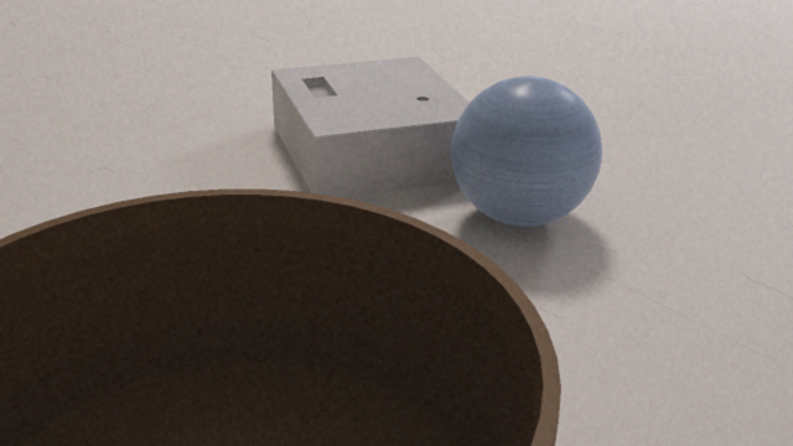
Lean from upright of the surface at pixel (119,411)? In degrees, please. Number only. 90
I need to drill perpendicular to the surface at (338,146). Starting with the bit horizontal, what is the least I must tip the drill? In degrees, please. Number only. 0
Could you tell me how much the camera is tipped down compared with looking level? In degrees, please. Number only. 29
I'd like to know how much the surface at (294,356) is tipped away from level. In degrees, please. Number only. 84
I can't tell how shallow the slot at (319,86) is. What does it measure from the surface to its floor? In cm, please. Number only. 0.4
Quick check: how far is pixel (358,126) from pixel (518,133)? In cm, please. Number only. 6.4
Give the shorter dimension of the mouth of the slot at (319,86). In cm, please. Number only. 0.9
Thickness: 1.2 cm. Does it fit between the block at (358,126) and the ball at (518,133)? Nope.
